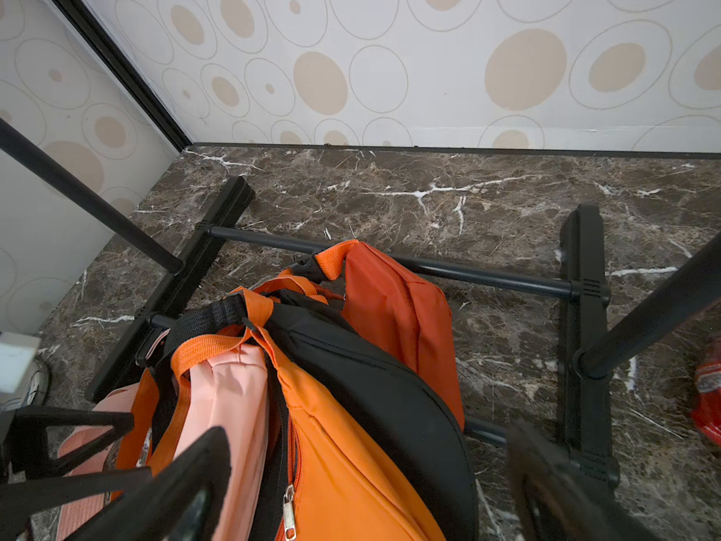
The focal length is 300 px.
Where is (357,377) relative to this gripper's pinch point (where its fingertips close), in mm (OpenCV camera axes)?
(-5, 30, 146)

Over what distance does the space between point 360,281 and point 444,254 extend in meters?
0.141

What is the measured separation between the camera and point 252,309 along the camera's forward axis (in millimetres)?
267

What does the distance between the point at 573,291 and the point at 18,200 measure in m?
0.877

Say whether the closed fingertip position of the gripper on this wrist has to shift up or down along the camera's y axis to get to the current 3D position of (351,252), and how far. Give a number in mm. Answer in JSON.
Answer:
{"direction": "up", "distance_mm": 71}

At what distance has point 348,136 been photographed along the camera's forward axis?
2.032 feet

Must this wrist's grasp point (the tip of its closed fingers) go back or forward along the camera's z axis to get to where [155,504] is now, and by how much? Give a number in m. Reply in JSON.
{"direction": "back", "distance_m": 0.030}

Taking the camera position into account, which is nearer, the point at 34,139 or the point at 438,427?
the point at 438,427

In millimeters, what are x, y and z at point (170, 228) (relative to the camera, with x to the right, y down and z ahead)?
(-374, -76, 603)

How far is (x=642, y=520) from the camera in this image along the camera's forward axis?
24.7 centimetres

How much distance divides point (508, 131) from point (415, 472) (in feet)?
1.647

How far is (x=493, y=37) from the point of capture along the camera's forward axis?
408 millimetres

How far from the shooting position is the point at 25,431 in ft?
0.829

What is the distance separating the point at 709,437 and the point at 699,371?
5.3 centimetres

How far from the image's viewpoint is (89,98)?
2.036ft

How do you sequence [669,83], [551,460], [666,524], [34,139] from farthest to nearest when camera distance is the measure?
[34,139] → [669,83] → [666,524] → [551,460]

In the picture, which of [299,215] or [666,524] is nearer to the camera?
[666,524]

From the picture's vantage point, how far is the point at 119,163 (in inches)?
26.91

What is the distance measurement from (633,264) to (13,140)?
2.230 feet

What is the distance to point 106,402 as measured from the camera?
1.244 ft

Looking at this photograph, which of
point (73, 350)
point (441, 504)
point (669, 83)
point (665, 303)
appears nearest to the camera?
point (665, 303)

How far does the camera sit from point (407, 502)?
0.637 feet

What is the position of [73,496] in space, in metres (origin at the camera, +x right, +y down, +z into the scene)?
(-0.179, 0.132, 0.193)

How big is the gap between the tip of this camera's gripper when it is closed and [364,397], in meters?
0.147

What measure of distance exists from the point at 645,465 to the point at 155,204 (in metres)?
0.850

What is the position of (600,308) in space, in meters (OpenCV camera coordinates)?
(0.245, 0.036, 0.301)

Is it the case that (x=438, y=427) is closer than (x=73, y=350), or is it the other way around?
(x=438, y=427)
